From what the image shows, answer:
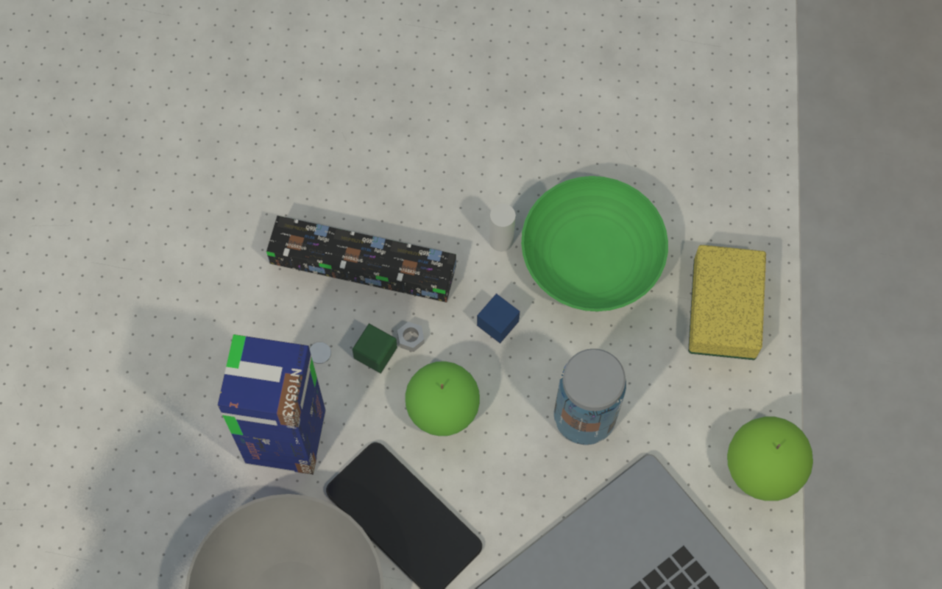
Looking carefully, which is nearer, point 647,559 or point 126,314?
point 647,559

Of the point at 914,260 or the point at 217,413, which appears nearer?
the point at 217,413

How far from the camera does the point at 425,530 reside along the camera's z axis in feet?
5.232

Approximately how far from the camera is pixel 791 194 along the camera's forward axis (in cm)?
174.0

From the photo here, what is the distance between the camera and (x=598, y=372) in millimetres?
1530

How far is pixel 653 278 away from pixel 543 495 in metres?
0.254

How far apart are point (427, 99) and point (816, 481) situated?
2.932 ft

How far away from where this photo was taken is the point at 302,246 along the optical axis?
5.495 ft

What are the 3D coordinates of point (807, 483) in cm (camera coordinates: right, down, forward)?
(48.3, 27.1, 229.5)

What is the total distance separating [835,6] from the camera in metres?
2.581

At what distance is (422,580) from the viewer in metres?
1.577

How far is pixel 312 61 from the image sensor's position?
1795 millimetres

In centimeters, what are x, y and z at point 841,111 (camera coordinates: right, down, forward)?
(58.1, -28.7, 251.2)

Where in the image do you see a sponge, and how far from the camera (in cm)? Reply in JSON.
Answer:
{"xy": [727, 302], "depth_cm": 165.3}

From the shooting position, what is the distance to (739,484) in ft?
5.190

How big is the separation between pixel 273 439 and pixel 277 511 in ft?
0.296

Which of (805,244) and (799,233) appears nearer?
(799,233)

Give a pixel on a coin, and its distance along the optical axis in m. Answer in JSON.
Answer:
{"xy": [320, 353], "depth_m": 1.668}

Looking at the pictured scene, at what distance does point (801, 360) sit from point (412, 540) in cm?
44.6
